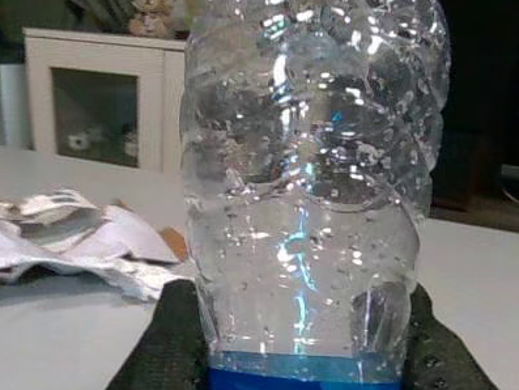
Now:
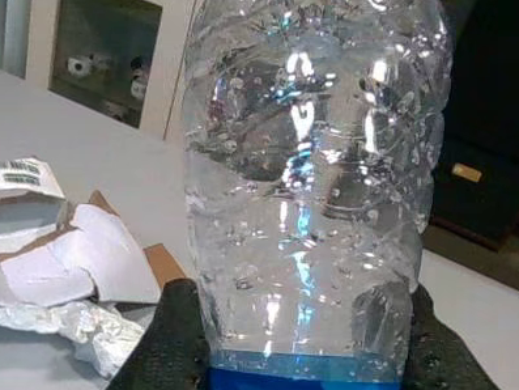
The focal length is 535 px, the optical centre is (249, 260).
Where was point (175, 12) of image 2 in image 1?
[150, 78]
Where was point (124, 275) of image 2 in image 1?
[148, 245]
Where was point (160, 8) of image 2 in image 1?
[136, 77]
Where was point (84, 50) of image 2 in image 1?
[80, 128]
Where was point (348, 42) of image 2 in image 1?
moved
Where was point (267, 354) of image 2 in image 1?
moved
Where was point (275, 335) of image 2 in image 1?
moved
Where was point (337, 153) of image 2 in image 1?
moved
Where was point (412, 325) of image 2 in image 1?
on the gripper
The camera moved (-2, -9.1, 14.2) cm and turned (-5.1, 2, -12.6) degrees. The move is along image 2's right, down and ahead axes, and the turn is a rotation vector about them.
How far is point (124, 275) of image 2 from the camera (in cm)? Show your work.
Match in image 1: (148, 245)
Lens distortion: small
With the camera's turn undone = (148, 245) rotated by (5.1, -2, 12.6) degrees = (139, 173)
Parallax in y = 173 - 275 = -102 px
Pixels from centre = 173 - 260 = -87 px
Depth = (focal length * move down - pixels from centre * move ahead) / parallax = (535 * (-9.1) - (-87) * 14.2) / (-102) = (-4868.5 - (-1235.4)) / (-102) = -3633.1 / (-102) = 35.6 cm
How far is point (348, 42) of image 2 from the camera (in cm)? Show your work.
Match in image 1: it moved, so can't triangulate
Estimated depth: about 7.7 cm
